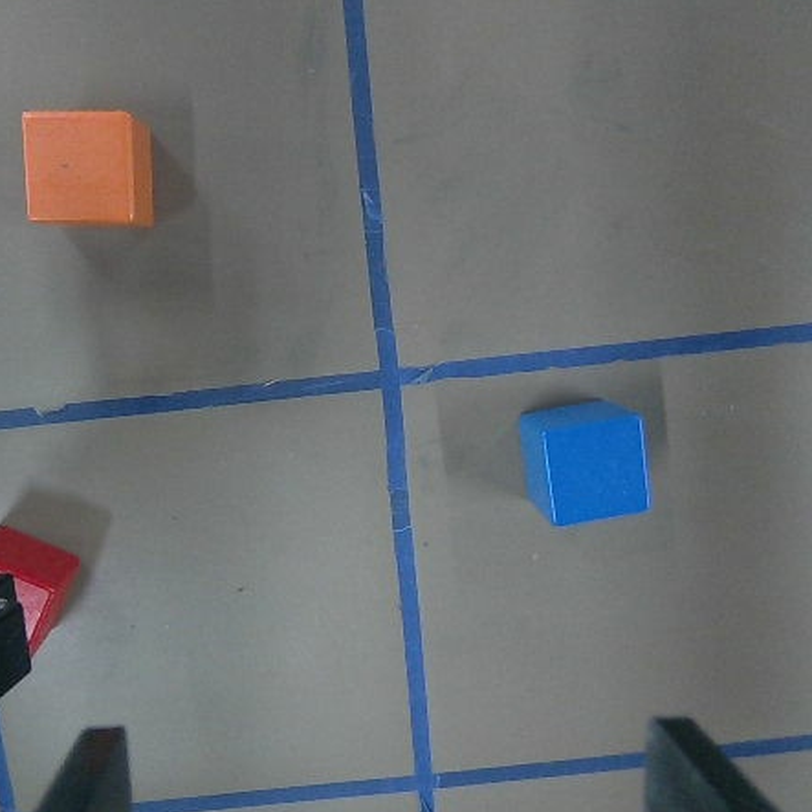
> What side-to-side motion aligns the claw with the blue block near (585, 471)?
Right 11.6 cm
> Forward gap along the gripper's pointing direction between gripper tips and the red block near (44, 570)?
27.6 cm
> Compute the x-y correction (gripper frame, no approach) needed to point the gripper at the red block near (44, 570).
Left 15.4 cm, down 4.3 cm
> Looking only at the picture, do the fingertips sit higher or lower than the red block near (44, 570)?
Lower
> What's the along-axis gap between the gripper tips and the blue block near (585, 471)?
25.6 cm
